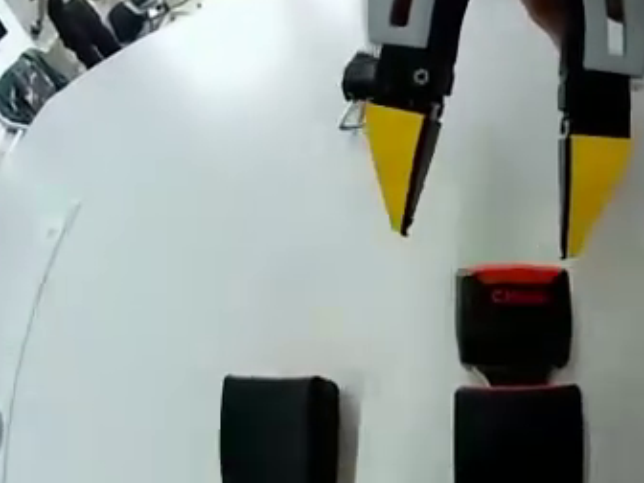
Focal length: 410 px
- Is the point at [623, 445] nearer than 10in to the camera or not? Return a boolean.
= true
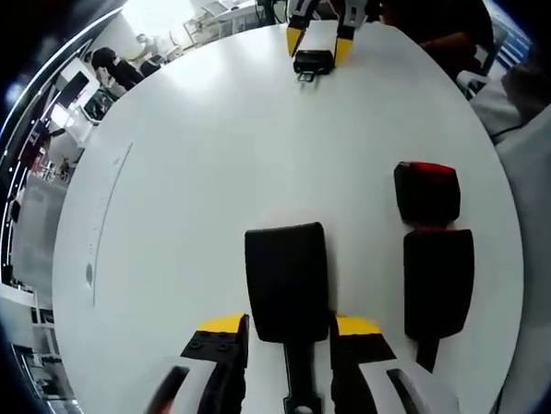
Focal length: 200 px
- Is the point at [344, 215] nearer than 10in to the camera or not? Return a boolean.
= true
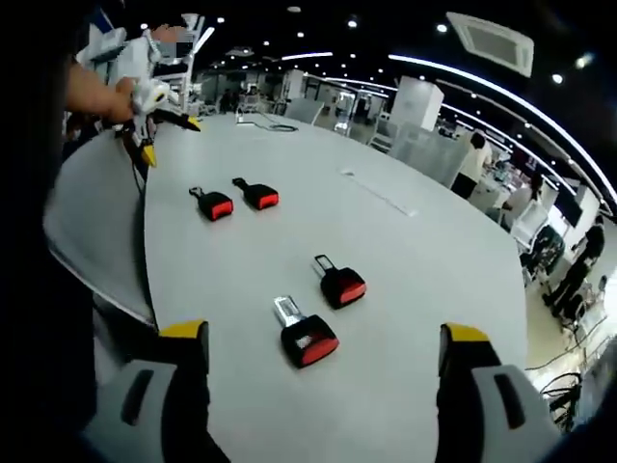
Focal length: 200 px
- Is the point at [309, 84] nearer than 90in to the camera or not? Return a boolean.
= false
